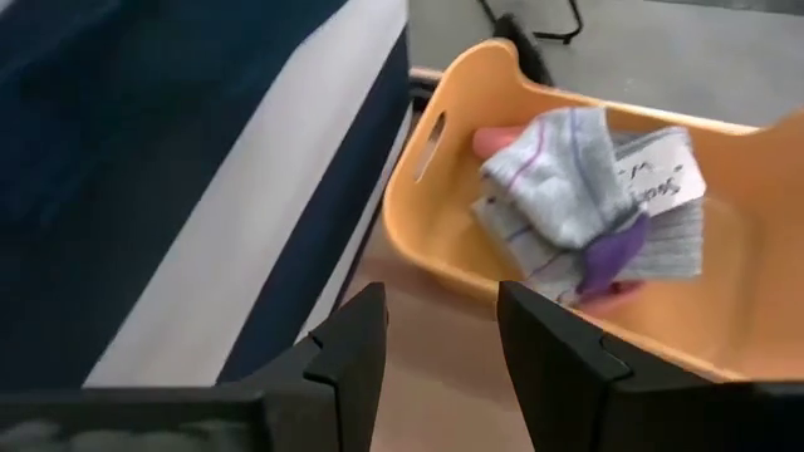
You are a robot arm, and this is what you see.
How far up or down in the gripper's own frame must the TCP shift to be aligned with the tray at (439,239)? You'd move 4.7 cm down.
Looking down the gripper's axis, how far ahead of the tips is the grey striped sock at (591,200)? 9.9 cm along the approach axis.
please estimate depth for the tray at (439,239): 26.9 cm, roughly.
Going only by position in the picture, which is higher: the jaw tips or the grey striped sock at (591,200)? In the picture, the grey striped sock at (591,200) appears higher than the jaw tips.
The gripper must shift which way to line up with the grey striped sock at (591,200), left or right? Easy: right.
